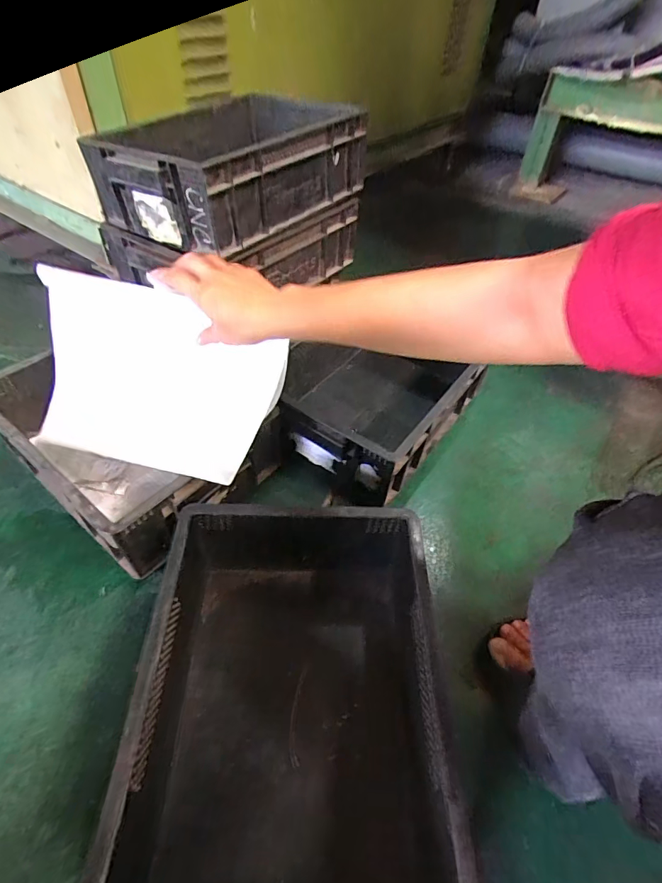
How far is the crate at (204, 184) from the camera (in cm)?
68.2
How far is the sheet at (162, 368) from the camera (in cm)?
53.3
